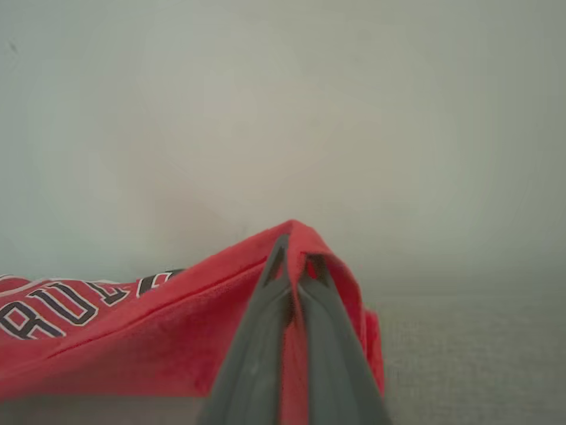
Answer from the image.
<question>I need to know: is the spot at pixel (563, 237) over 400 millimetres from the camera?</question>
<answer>no</answer>
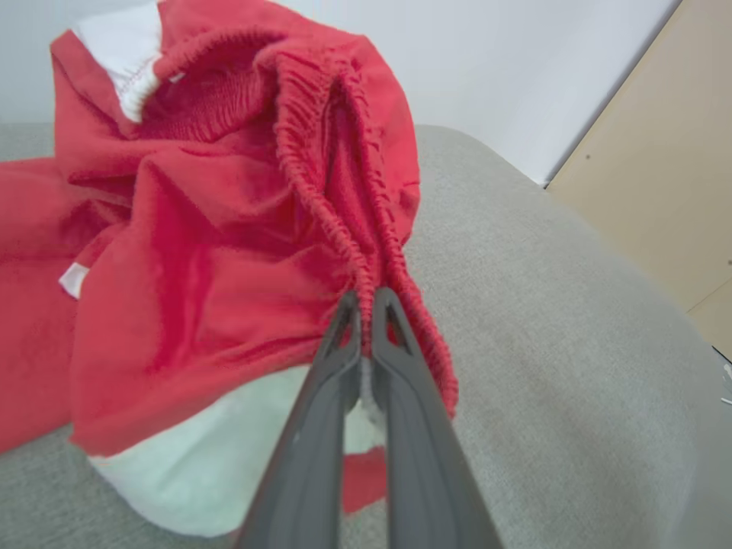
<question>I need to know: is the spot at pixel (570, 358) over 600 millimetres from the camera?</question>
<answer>no</answer>
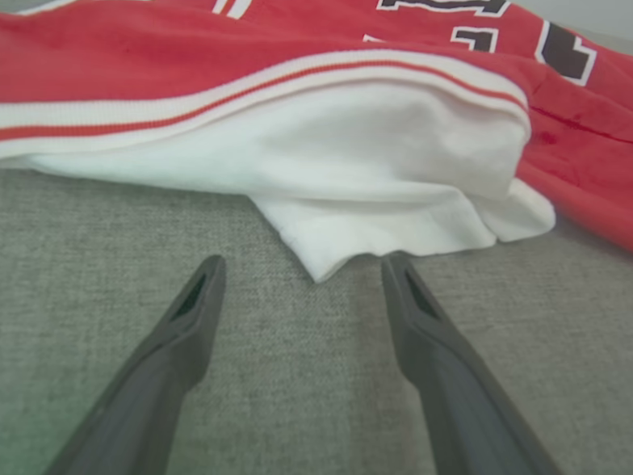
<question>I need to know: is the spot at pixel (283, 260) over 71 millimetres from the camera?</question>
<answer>yes</answer>
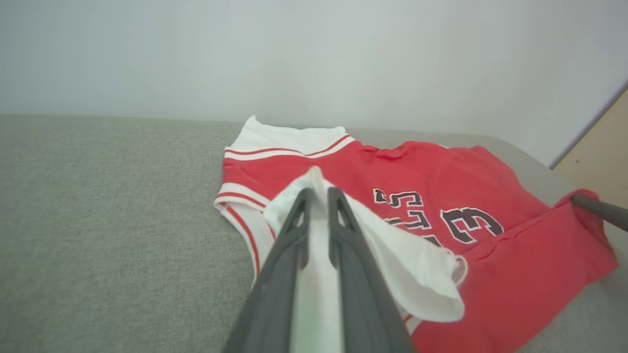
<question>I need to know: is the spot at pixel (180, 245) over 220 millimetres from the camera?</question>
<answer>no</answer>
